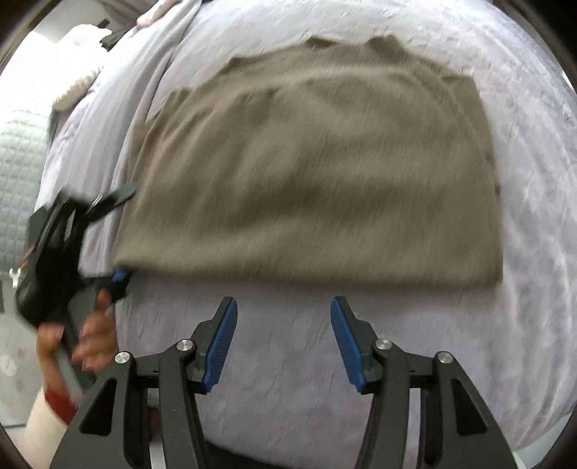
**Question:** Which of point <432, 269> and point <236, 189> is the camera farther from?
**Answer:** Point <236, 189>.

**Question:** Point <331, 283> and point <236, 189>: distance?
**Answer:** 4.4in.

**Question:** From this vantage point, how far off is point <331, 283>?
**Answer:** 5.8in.

**Question:** quick q: point <123, 281> farther from cam than point <412, 382>? (Y/N)
**Answer:** Y.

